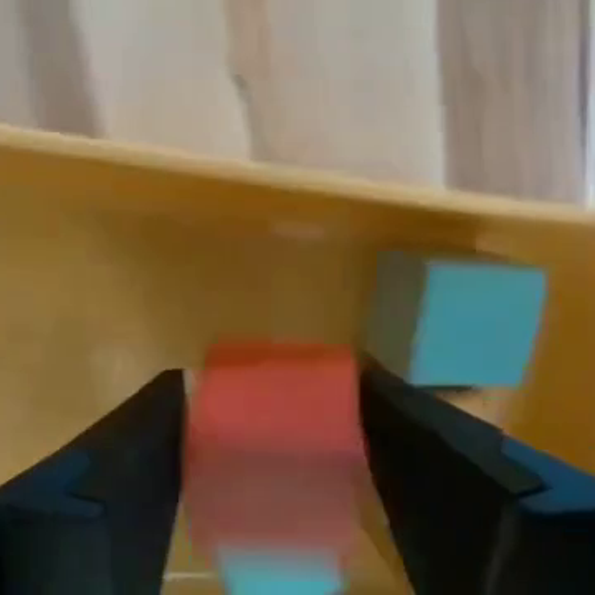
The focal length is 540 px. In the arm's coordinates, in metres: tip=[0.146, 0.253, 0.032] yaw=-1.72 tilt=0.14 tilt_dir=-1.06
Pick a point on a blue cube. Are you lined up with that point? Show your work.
Blue cube: at (458, 319)
Where the gripper would land: (281, 390)
Offset right in the image ≈ 0.043 m
Offset up in the image ≈ 0.010 m
Image right, in the arm's axes = (cos(yaw), sin(yaw)) = (cos(-1.72), sin(-1.72)) = (-0.149, -0.989)
Image up, in the arm's axes = (-sin(yaw), cos(yaw)) = (0.989, -0.149)
Move = offset right * image right + offset up * image up = 0.043 * (-0.149, -0.989) + 0.010 * (0.989, -0.149) = (0.003, -0.044) m
Target = tip + move = (0.146, 0.253) + (0.003, -0.044) = (0.149, 0.209) m
Length of the move = sqrt(0.003^2 + (-0.044)^2) = 0.044 m
Lined up (within 0.02 m)? 0.044 >= 0.02, so no
